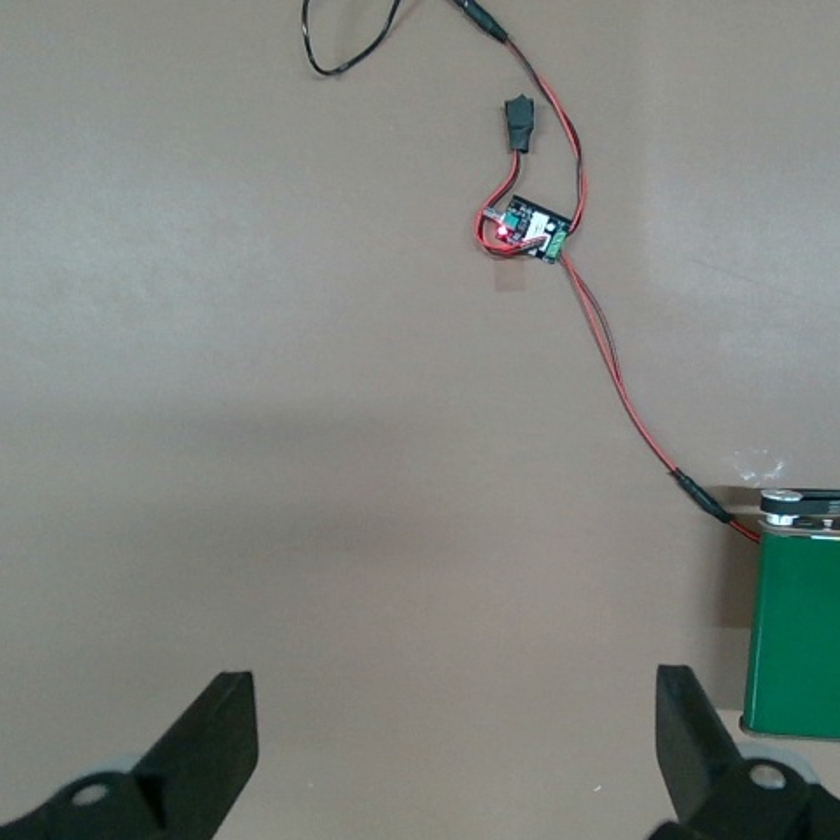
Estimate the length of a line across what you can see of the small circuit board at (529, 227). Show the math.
Real size ≈ 4.8 cm
Edges: (505, 215), (563, 244)
Size in the image = √((563 - 505)² + (244 - 215)²) = 65 px
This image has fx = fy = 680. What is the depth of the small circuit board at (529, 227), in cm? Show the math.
Distance from the camera = focal length · real size / size in the image = 680 · 4.8 / 65 = 50.2 cm
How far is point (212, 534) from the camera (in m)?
0.56
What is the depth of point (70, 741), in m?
0.60
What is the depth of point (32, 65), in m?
0.52
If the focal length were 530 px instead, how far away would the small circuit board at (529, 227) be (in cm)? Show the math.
Distance from the camera = focal length · real size / size in the image = 530 · 4.8 / 65 = 39.1 cm
